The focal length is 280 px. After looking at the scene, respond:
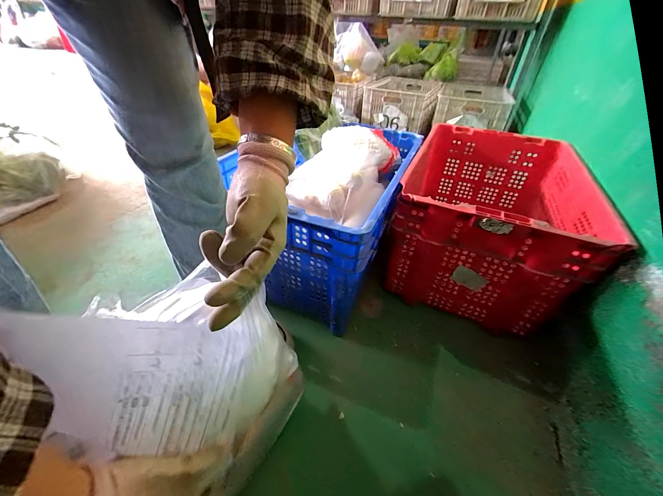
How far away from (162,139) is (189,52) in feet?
0.353

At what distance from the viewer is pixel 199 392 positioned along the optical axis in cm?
25.8

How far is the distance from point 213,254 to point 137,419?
0.486ft

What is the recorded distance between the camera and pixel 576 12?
110.2 centimetres

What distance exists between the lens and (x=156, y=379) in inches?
9.24

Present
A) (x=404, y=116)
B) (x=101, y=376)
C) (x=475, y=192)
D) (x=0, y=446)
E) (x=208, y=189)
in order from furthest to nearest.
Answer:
(x=404, y=116) → (x=475, y=192) → (x=208, y=189) → (x=101, y=376) → (x=0, y=446)

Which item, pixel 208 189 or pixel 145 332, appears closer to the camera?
pixel 145 332

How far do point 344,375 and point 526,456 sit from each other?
33.0 centimetres

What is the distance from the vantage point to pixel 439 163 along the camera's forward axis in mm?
1024

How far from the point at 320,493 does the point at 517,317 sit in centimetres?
52.2

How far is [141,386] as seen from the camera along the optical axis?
0.754 feet

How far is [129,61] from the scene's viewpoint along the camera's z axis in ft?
1.012

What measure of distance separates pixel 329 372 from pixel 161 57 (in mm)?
570

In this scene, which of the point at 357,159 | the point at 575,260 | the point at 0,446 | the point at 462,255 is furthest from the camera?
the point at 357,159

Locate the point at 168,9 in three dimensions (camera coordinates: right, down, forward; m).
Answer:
(-0.172, -0.252, 0.298)

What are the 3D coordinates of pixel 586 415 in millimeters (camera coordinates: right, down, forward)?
(416, 274, 461)

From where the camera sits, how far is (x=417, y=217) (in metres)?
0.584

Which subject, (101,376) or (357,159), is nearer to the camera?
(101,376)

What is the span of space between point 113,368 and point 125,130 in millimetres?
279

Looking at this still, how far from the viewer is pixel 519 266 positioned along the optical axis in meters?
0.537

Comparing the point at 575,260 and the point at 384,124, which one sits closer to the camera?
the point at 575,260

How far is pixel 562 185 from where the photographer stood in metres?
0.755

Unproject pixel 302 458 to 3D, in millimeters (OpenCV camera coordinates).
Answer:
(-50, 368, 493)
